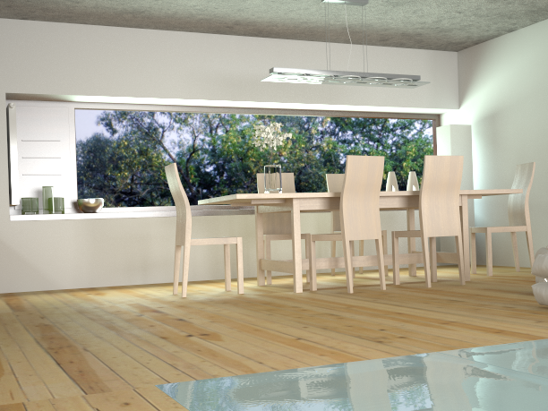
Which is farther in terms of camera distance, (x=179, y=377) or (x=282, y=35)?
(x=282, y=35)

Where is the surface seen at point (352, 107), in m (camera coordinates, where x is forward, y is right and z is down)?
(8.66, 0.86, -1.08)

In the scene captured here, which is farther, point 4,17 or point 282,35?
point 282,35

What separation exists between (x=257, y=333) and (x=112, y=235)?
13.2 feet

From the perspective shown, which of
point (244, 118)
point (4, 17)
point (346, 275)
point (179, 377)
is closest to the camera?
point (179, 377)

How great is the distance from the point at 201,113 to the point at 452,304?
4.37 meters

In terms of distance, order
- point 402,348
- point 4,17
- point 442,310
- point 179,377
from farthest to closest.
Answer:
point 4,17, point 442,310, point 402,348, point 179,377

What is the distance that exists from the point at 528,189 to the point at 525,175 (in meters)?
0.20

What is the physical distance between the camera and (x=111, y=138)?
802 centimetres

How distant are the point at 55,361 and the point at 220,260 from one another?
15.5 ft

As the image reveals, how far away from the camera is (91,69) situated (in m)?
7.55

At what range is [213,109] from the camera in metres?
8.40

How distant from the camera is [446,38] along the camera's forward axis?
27.5ft

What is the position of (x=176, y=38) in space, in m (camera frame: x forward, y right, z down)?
(7.86, -0.94, -1.62)

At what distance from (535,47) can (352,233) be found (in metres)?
3.33

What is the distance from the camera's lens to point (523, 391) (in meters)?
2.29

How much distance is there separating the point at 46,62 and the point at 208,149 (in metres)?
1.85

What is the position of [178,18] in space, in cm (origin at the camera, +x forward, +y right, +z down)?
(739, -87, -172)

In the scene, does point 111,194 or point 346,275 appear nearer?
point 346,275

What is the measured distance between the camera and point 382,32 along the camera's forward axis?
319 inches

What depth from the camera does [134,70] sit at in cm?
770

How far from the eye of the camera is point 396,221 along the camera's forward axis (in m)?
8.71

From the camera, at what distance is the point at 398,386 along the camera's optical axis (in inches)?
96.5
